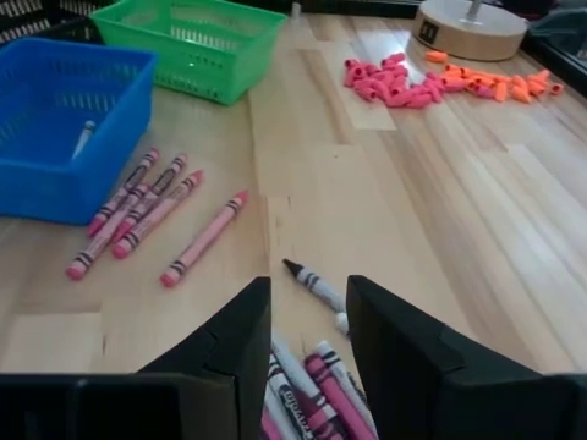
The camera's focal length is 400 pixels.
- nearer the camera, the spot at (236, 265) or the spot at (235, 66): The spot at (236, 265)
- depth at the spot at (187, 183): 27.6 cm
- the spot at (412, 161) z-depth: 33.6 cm
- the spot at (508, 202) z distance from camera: 31.2 cm
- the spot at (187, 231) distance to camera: 25.3 cm
